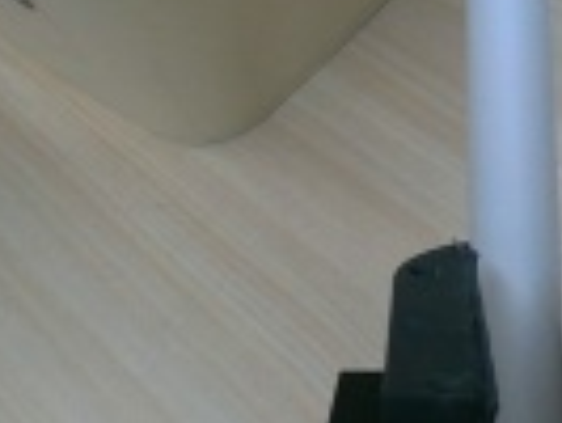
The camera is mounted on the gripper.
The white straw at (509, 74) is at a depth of 112 millimeters.
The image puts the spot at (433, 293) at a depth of 90 millimeters.
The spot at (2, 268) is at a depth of 278 millimeters.
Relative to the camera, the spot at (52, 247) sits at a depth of 277 millimeters.
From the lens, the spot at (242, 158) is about 275 millimeters away.
